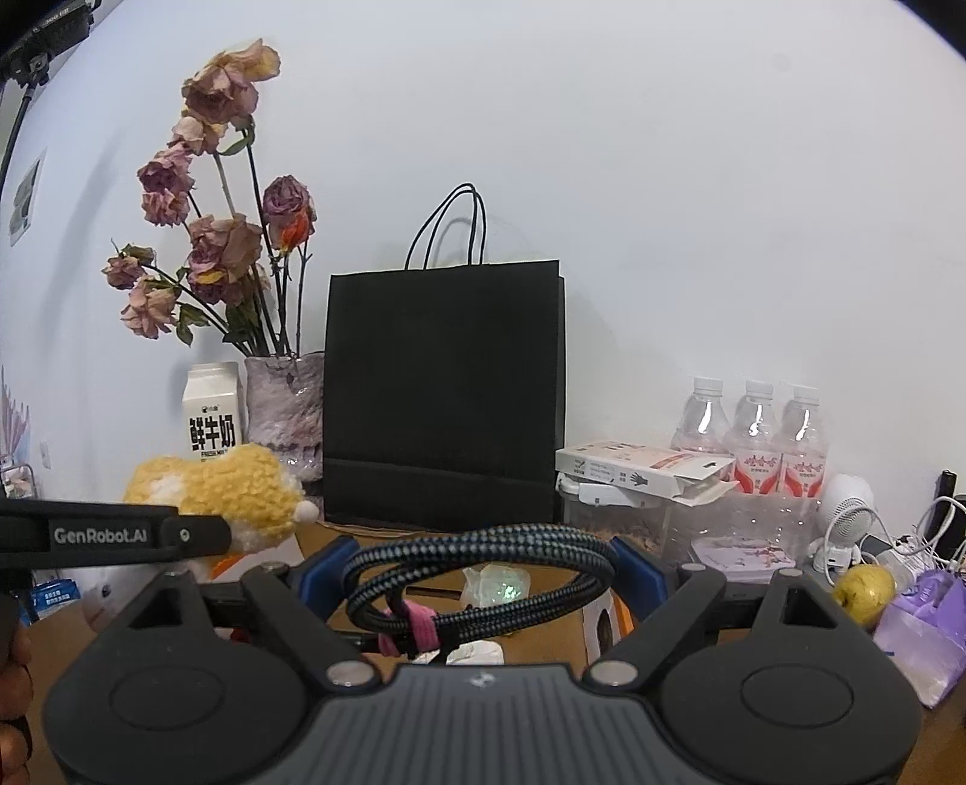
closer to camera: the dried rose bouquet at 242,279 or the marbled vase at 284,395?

the dried rose bouquet

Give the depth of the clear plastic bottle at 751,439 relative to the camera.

43.7 cm

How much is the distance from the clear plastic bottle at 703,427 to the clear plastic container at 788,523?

15.4 cm

